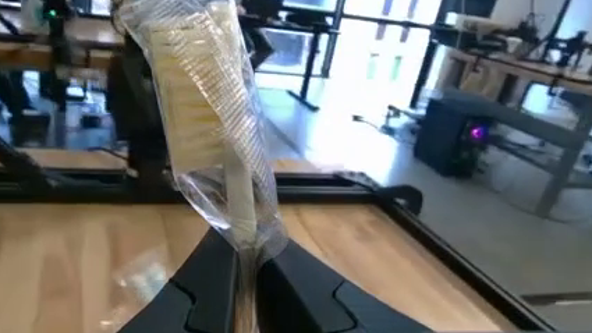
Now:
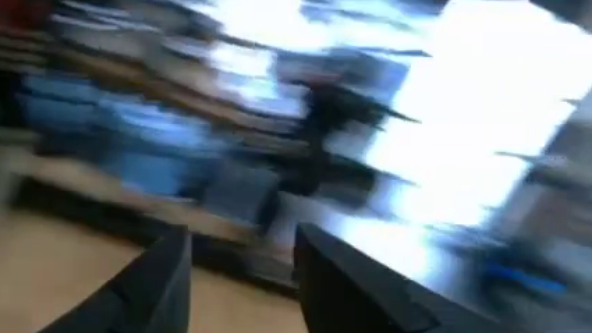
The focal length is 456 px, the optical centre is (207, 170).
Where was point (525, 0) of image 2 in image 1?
out of view
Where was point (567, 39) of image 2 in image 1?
out of view
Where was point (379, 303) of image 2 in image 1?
on the gripper
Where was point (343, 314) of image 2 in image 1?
on the gripper
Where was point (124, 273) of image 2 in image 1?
on the gripper
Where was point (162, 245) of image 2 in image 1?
on the gripper
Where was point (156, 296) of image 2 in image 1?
on the gripper
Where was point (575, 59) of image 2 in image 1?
out of view
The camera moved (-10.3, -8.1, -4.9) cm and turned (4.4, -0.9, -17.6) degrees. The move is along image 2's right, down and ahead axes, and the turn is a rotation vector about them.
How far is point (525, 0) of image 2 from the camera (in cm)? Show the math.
Match in image 1: out of view, so can't triangulate
Depth by eye ≈ 306.3 cm
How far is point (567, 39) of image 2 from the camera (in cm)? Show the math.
Match in image 1: out of view, so can't triangulate
Depth by eye ≈ 309.5 cm
